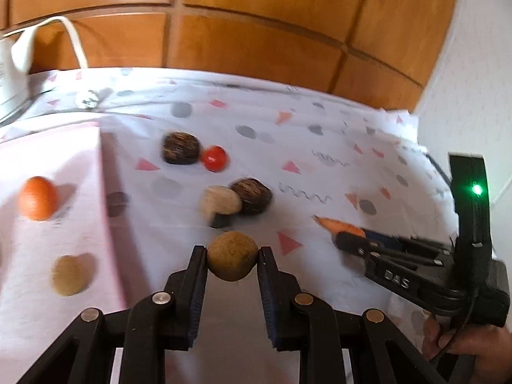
<question>need width of the tan ball
Measure in centimeters.</question>
<answer>2.6 centimeters</answer>
<question>How far does the camera sit from the tan ball in centimeters?</question>
<answer>10.8 centimeters</answer>
